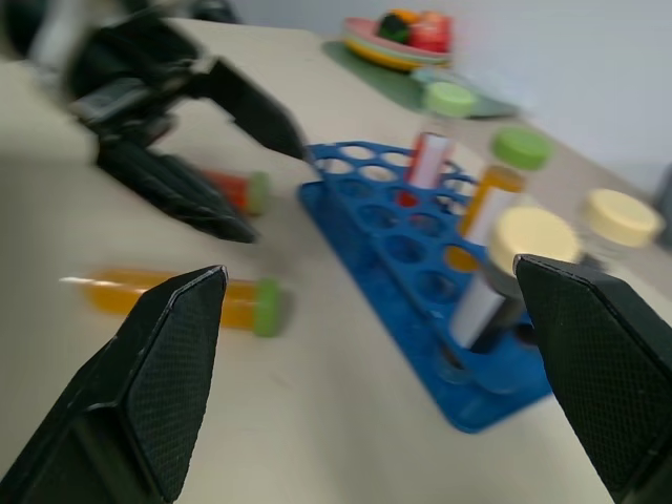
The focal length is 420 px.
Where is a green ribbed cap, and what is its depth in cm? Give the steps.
Position in the image: (521, 147)
Endpoints: (493, 139), (548, 157)
Size in pixels = sqrt((548 - 493)**2 + (157 - 139)**2) = 58 px
Actual size ~ 3.3 cm
Distance = focal length * actual size / size in pixels = 420 * 3.3 / 58 = 23.9 cm
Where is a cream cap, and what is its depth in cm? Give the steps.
Position in the image: (526, 230)
Endpoints: (488, 247), (571, 228)
Size in pixels = sqrt((571 - 488)**2 + (247 - 228)**2) = 85 px
Actual size ~ 3.2 cm
Distance = focal length * actual size / size in pixels = 420 * 3.2 / 85 = 15.8 cm
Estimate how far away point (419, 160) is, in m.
0.313
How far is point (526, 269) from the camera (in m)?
0.094
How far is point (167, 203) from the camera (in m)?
0.177
